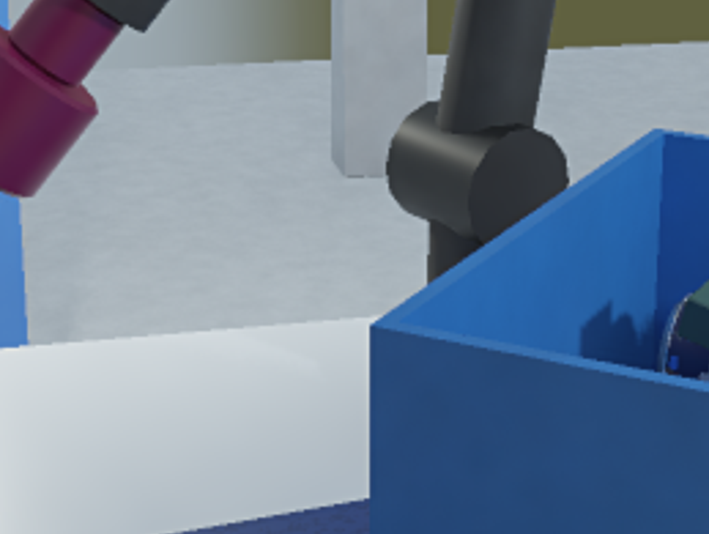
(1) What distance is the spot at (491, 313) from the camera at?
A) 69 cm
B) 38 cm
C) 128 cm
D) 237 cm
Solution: A)
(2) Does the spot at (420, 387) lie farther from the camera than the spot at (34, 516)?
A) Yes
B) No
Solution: B)
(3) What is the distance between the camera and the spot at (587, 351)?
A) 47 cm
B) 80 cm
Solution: B)
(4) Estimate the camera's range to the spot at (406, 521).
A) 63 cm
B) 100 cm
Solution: A)
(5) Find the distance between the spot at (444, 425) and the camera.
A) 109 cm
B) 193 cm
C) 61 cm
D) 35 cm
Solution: C)
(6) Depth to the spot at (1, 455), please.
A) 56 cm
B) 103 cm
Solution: B)
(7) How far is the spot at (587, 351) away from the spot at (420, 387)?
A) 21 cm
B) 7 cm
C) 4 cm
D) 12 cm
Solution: A)
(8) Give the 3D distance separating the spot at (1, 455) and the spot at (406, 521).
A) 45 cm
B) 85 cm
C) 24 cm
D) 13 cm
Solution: A)
